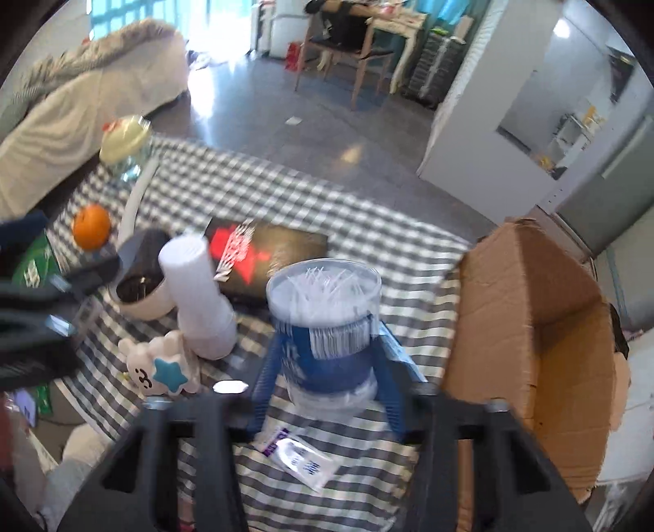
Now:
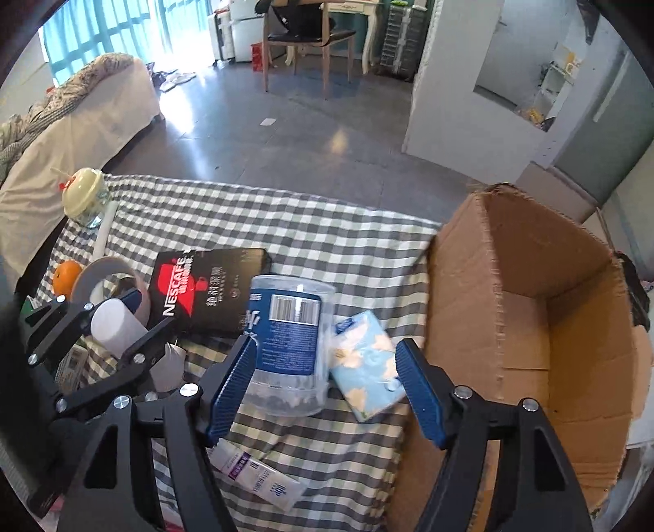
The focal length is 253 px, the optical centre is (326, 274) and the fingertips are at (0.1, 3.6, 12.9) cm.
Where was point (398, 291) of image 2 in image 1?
[435, 291]
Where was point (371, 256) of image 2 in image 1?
[415, 261]
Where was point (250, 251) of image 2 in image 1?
[314, 234]
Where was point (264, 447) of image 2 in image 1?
[303, 423]
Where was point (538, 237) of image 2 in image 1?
[546, 269]
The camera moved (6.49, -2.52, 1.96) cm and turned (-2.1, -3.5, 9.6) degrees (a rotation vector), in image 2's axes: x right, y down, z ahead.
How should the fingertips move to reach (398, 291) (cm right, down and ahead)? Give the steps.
Match in image 1: (435, 291)
Lens distortion: too large to triangulate
Estimated depth ~ 21.4 cm
Right of the camera ~ 6.3 cm
Down from the camera ~ 1.6 cm
Offset = (right, down, depth) - fingertips = (6.3, 1.6, 21.4) - (0.1, 3.6, 12.9) = (6.2, -2.0, 8.5) cm
Between the fingers? no
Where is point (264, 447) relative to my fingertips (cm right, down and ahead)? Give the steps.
Match in image 1: (303, 423)
Lens distortion: too large to triangulate
Estimated depth ~ 16.8 cm
Right of the camera ~ -5.1 cm
Down from the camera ~ 14.3 cm
Offset = (right, down, depth) - fingertips = (-5.1, 14.3, 16.8) - (0.1, 3.6, 12.9) = (-5.2, 10.7, 3.9) cm
Between the fingers? no
